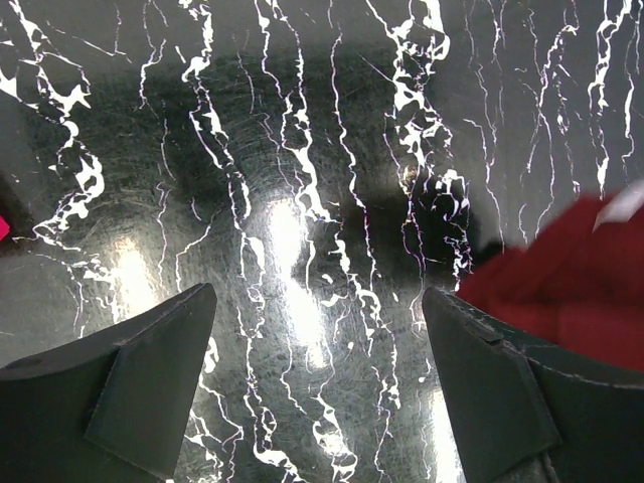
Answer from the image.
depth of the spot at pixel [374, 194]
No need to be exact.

33cm

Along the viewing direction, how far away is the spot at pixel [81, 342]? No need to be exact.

9cm

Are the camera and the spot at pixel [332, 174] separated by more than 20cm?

yes

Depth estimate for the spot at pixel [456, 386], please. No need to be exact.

11cm

